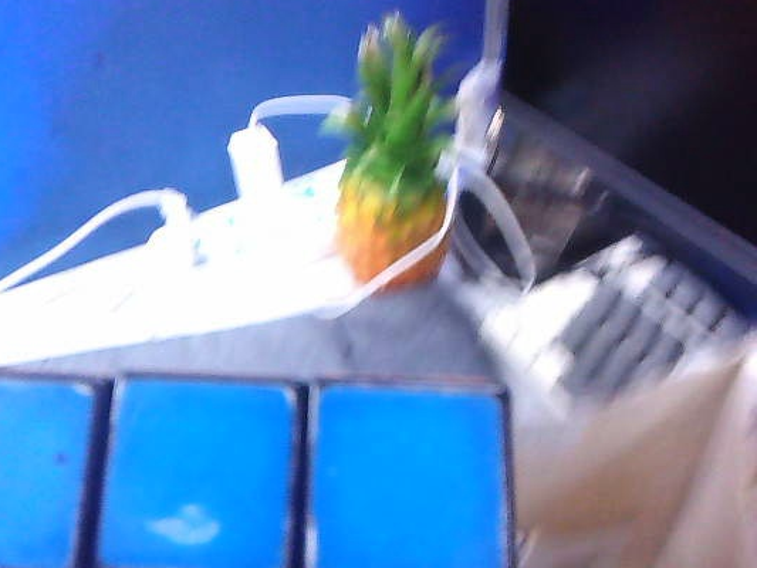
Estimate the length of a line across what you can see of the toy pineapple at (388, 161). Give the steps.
True size ≈ 19.2 cm
Opposite edges: (378, 272), (402, 19)
Size in pixels = √((402 − 378)² + (272 − 19)²) = 254 px
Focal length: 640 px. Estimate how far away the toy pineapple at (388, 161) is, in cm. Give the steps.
Depth = focal length × true size ÷ size in pixels = 640 × 19.2 ÷ 254 = 48.4 cm
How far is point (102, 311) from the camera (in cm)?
59.1
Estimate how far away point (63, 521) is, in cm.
6.6
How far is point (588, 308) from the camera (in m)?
0.489
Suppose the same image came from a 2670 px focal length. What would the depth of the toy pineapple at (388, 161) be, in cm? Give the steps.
Depth = focal length × true size ÷ size in pixels = 2670 × 19.2 ÷ 254 = 201.8 cm
